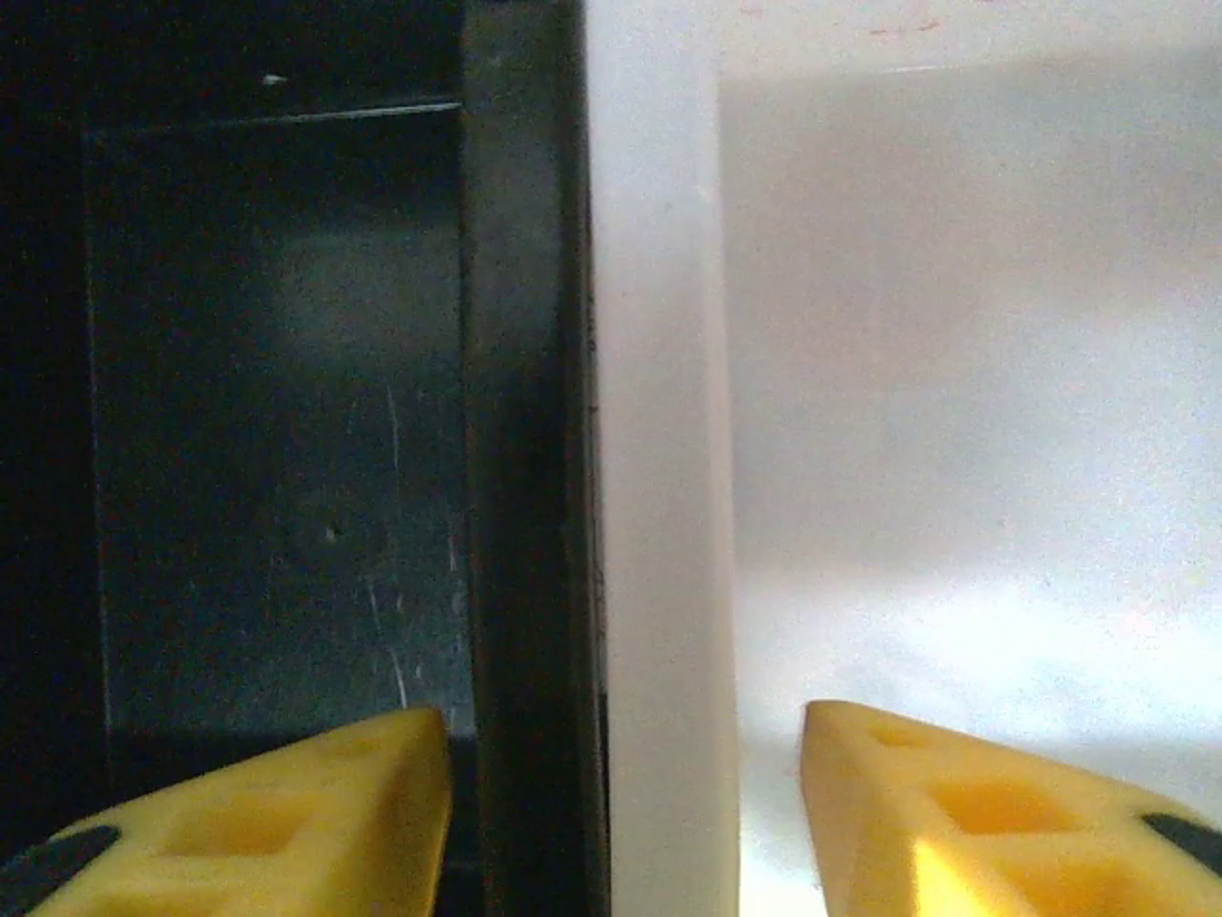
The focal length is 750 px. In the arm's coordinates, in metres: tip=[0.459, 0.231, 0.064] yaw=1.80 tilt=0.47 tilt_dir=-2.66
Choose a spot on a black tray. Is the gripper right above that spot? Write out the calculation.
Black tray: pixel (270, 423)
Going straight down, the gripper lands at: (626, 742)
Error right in the picture ≈ -0.072 m
Error up in the picture ≈ 0.045 m
Picture right, in the arm's axes = (cos(yaw), sin(yaw)) = (cos(1.80), sin(1.80)) = (-0.227, 0.974)
Picture up, in the arm's axes = (-sin(yaw), cos(yaw)) = (-0.974, -0.227)
Move = error right * picture right + error up * picture up = -0.072 * (-0.227, 0.974) + 0.045 * (-0.974, -0.227) = (-0.027, -0.080) m
Target = tip + move = (0.459, 0.231) + (-0.027, -0.080) = (0.432, 0.151) m
Distance to move = sqrt((-0.027)^2 + (-0.080)^2) = 0.084 m
Lined up (within 0.02 m)? 0.084 >= 0.02, so no
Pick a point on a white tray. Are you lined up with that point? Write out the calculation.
White tray: pixel (955, 383)
Going straight down, the gripper lands at: (626, 742)
Error right in the picture ≈ 0.053 m
Error up in the picture ≈ 0.048 m
Picture right, in the arm's axes = (cos(yaw), sin(yaw)) = (cos(1.80), sin(1.80)) = (-0.227, 0.974)
Picture up, in the arm's axes = (-sin(yaw), cos(yaw)) = (-0.974, -0.227)
Move = error right * picture right + error up * picture up = 0.053 * (-0.227, 0.974) + 0.048 * (-0.974, -0.227) = (-0.059, 0.041) m
Target = tip + move = (0.459, 0.231) + (-0.059, 0.041) = (0.400, 0.272) m
Distance to move = sqrt((-0.059)^2 + 0.041^2) = 0.072 m
Lined up (within 0.02 m)? 0.072 >= 0.02, so no
